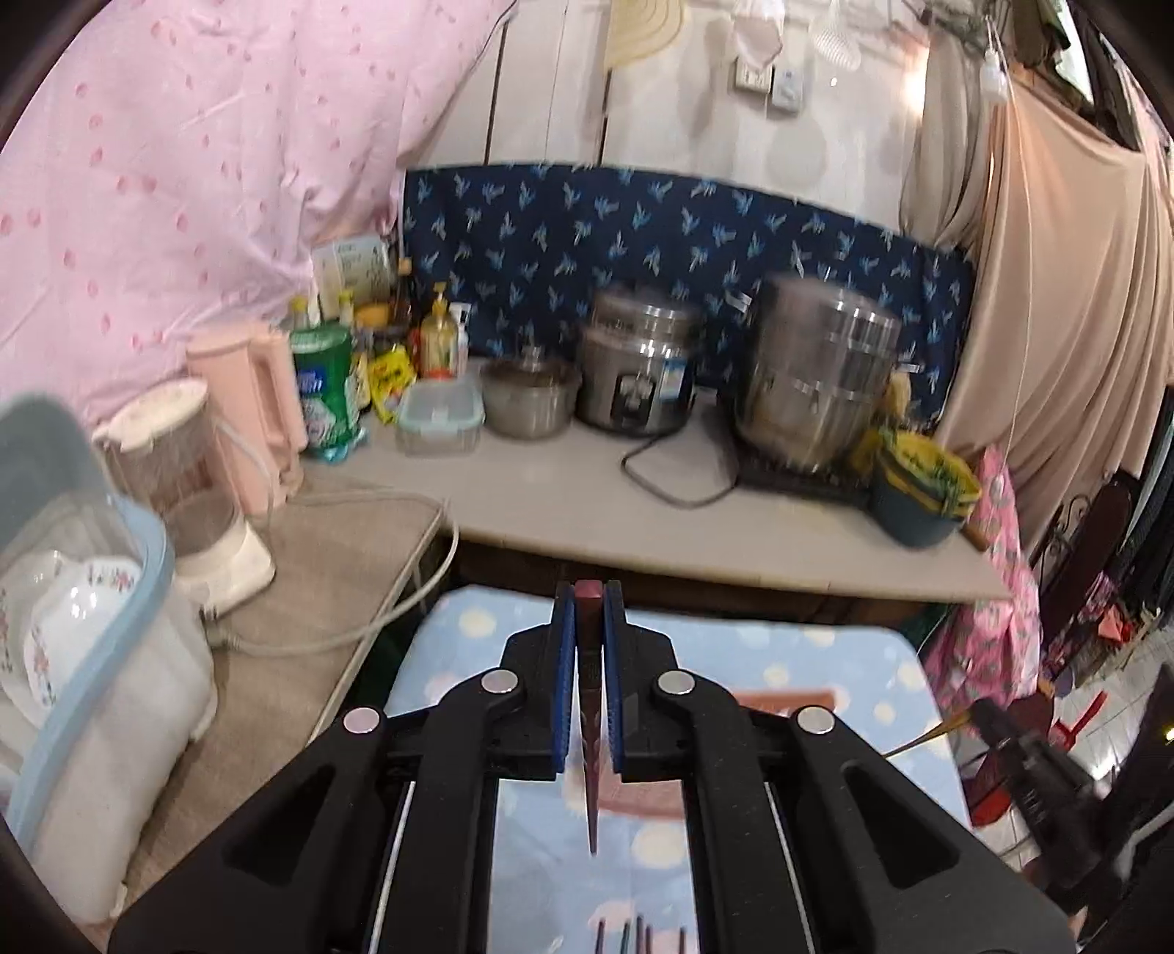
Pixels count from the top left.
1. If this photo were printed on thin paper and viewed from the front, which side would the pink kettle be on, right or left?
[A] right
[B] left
B
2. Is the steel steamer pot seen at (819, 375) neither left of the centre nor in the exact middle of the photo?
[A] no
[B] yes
B
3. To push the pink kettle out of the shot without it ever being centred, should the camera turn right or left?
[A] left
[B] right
B
